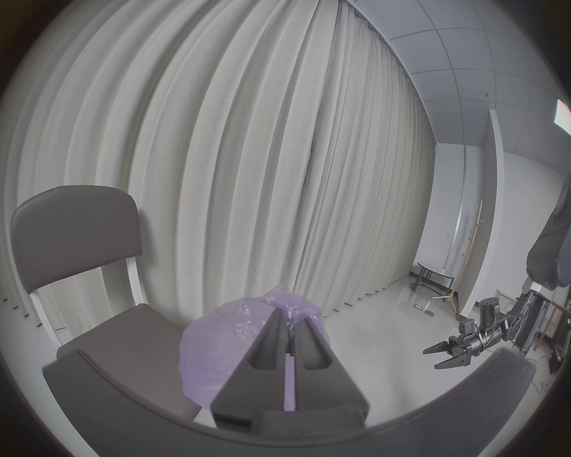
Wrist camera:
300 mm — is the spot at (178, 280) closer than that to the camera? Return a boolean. false
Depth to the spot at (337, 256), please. In camera coordinates, the spot at (337, 256) has a depth of 1061 mm.
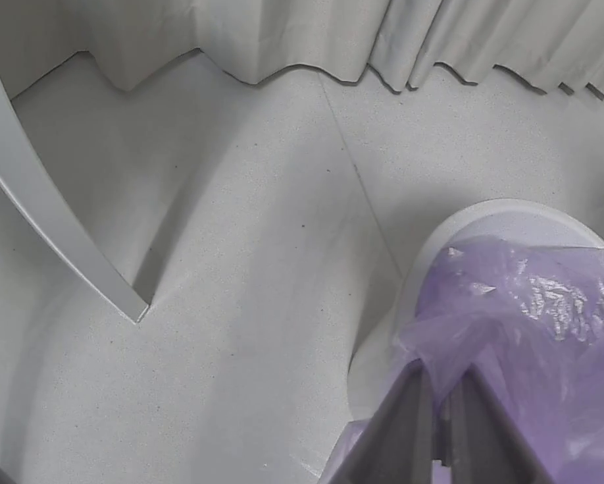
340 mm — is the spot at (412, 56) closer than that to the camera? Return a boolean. false
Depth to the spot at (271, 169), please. In camera coordinates, the spot at (271, 169) has a depth of 503 mm.
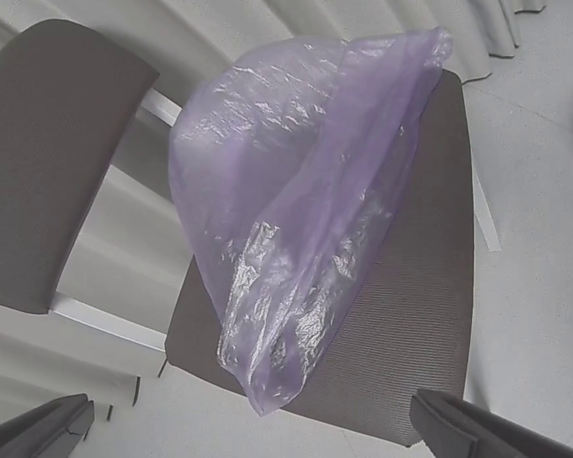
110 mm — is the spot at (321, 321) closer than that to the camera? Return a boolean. false
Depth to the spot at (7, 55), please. In camera coordinates, the spot at (7, 55) has a depth of 325 mm.
